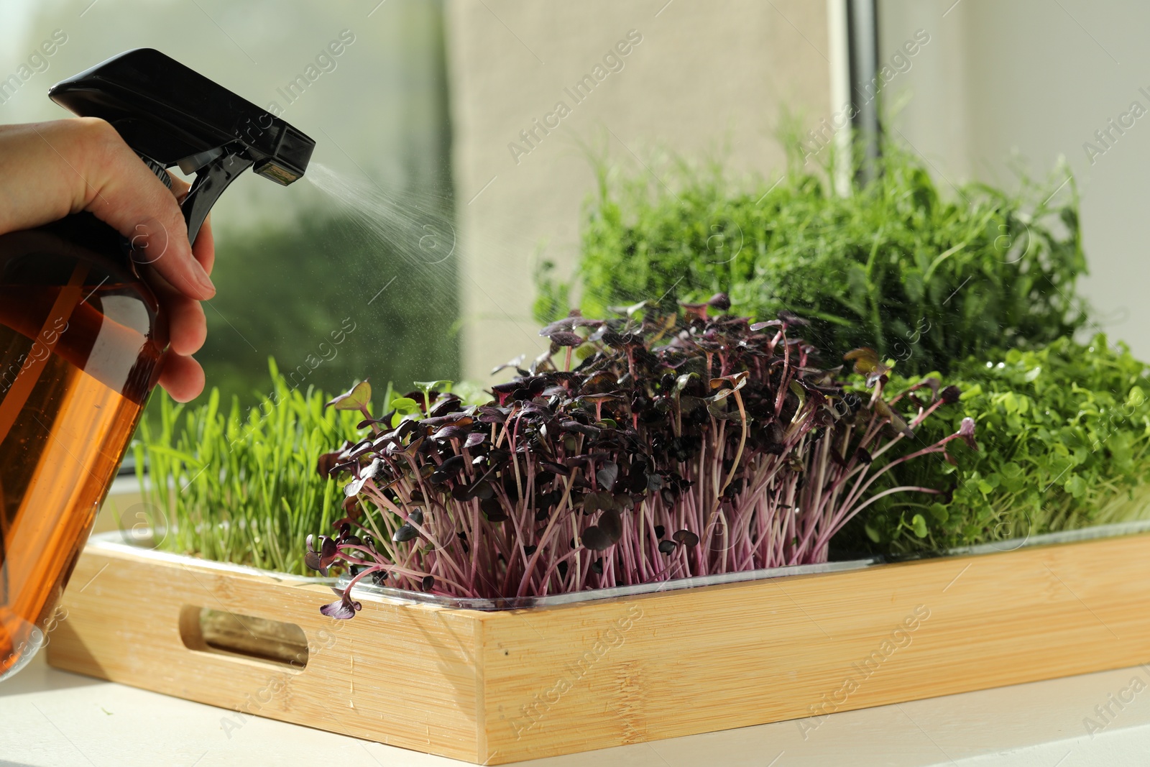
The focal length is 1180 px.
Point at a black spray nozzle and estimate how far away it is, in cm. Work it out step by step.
Pixel: (187, 124)
Endpoints: (74, 76), (302, 175)
Size in pixels = √((302 − 74)² + (175 − 76)²) = 249 px
Real size ≈ 8.5 cm
Depth = focal length × real size ÷ size in pixels = 1180 × 8.5 ÷ 249 = 40.3 cm
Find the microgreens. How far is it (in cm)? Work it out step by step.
Pixel: (620, 460)
Endpoints: (307, 548), (956, 396)
Size in pixels = √((956 − 307)² + (548 − 396)²) = 667 px
Real size ≈ 27.3 cm
Depth = focal length × real size ÷ size in pixels = 1180 × 27.3 ÷ 667 = 48.3 cm
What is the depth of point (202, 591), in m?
0.526
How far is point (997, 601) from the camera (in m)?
0.519
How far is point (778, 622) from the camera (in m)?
0.476
